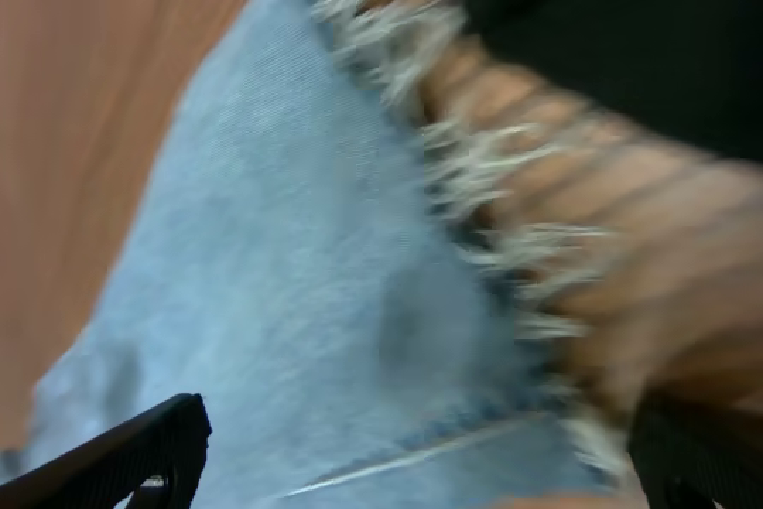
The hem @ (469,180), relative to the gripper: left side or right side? right
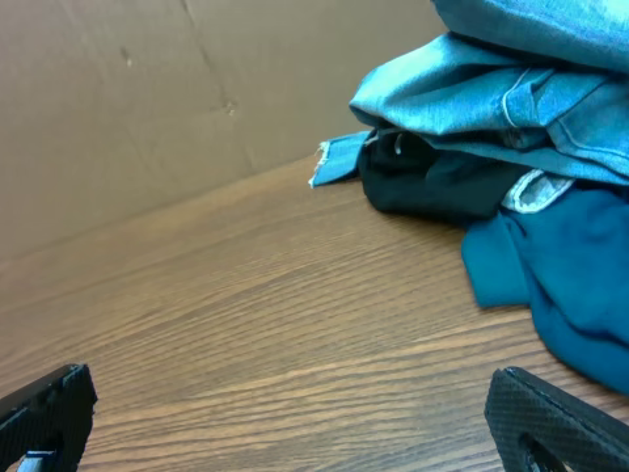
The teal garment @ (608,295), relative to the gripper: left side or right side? right
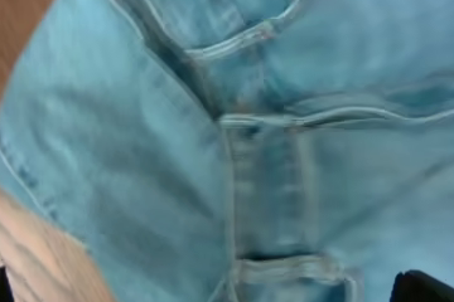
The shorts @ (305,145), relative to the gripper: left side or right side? right
